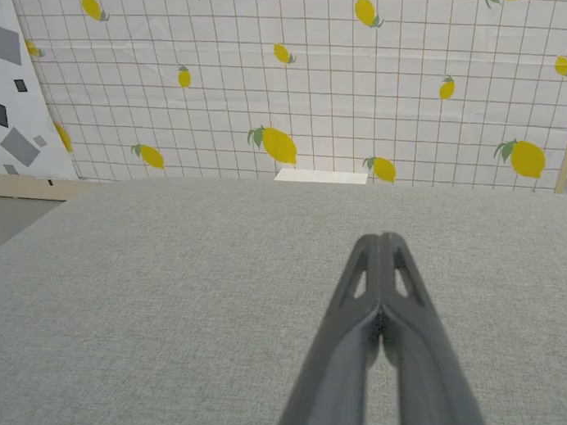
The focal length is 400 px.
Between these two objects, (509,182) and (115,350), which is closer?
(115,350)

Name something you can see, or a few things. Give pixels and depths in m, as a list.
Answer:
- table (381, 209): 0.396 m

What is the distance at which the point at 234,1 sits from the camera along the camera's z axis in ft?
2.817

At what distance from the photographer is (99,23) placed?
0.965 m

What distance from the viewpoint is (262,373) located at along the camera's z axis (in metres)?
0.243

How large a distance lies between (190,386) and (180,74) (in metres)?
0.862

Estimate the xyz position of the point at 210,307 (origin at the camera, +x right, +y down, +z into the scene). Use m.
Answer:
(-0.050, 0.067, 0.297)

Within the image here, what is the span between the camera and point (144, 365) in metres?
0.261

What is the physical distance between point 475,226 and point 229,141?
775 mm

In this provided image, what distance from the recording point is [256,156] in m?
1.037

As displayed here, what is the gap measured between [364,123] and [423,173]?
18.8cm

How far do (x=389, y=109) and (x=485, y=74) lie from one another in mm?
217

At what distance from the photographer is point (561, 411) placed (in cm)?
18.7

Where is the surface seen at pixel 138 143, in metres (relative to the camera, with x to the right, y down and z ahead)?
(-0.365, -0.176, 1.111)

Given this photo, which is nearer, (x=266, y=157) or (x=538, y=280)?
(x=538, y=280)

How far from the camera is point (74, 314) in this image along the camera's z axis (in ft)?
1.022

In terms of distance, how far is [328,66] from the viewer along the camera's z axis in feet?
2.860

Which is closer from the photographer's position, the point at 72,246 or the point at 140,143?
the point at 72,246
